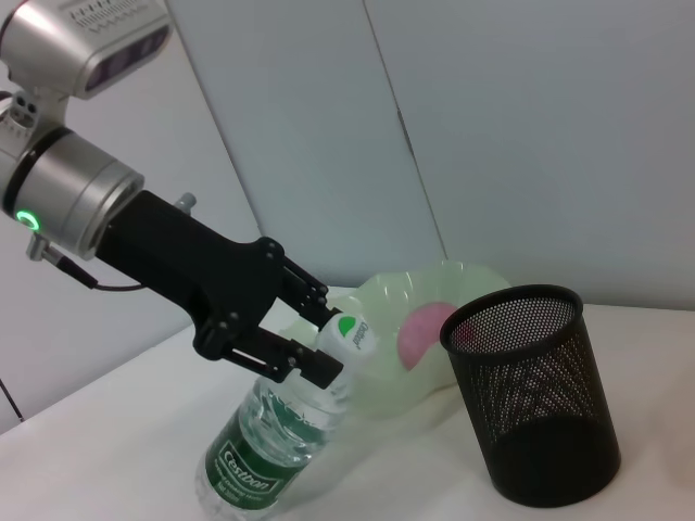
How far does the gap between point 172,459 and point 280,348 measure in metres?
0.292

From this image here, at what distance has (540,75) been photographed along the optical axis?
20.79 inches

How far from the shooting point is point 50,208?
1.074 ft

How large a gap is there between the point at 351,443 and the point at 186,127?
1.930 feet

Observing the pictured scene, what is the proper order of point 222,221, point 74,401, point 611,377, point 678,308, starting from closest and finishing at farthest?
point 611,377 < point 678,308 < point 74,401 < point 222,221

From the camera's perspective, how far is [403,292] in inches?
26.40

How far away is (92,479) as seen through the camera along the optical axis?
604 millimetres

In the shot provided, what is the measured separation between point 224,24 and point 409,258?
1.242 ft

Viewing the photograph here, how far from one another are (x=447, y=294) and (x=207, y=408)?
10.45 inches

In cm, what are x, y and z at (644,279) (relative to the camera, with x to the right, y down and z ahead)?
(23.7, 1.4, 54.3)

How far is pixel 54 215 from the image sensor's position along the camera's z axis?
1.077 feet

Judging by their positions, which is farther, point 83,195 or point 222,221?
point 222,221

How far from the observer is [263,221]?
100.1cm

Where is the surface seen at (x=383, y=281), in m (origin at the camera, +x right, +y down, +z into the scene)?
(0.030, 0.021, 0.678)

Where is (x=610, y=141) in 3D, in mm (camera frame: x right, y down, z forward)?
(196, -92, 509)

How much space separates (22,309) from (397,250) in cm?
47.2

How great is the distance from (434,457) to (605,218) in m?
0.244

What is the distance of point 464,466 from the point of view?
438mm

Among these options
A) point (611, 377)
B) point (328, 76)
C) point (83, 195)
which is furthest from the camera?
point (328, 76)

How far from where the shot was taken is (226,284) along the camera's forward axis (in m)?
0.347

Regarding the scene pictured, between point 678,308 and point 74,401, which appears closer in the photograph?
point 678,308

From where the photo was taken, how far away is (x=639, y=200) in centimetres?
51.5
